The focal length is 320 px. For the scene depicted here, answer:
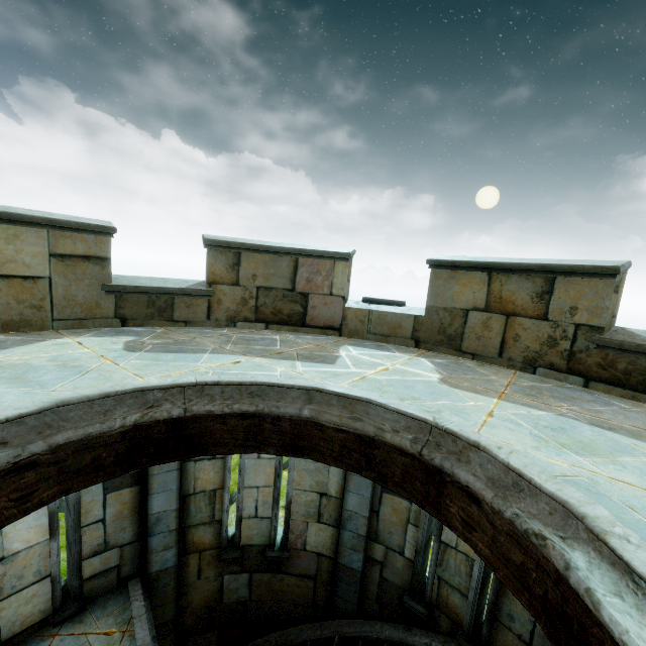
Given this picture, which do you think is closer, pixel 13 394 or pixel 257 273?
pixel 13 394

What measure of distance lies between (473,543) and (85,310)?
512 cm

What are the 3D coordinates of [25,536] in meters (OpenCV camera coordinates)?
(-4.06, 2.92, 4.41)

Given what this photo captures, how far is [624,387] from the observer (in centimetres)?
357

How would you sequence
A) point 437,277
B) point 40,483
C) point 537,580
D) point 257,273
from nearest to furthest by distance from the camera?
point 537,580
point 40,483
point 437,277
point 257,273

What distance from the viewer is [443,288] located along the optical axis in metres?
4.92

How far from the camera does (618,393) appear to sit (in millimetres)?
3609

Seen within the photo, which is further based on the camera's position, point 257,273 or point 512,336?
point 257,273

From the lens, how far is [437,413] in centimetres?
269

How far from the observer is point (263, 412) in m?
2.82

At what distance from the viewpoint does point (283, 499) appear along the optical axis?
1487 centimetres

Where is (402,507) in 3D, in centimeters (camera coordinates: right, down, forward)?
(137, 319, 559)

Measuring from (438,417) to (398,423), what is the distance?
31 cm

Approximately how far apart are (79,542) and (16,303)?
3.68m

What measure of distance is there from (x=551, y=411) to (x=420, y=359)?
1.71 m

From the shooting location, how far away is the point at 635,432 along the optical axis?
105 inches

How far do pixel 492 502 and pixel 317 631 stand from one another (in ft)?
21.4

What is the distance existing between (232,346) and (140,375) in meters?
1.43

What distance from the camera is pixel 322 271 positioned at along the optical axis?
17.9 feet

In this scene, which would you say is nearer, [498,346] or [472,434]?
[472,434]

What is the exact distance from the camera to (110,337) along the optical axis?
4.15m

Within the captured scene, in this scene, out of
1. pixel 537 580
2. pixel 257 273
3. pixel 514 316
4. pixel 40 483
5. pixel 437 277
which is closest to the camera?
pixel 537 580

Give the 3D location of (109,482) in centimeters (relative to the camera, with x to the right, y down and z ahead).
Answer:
(-334, 250, 505)
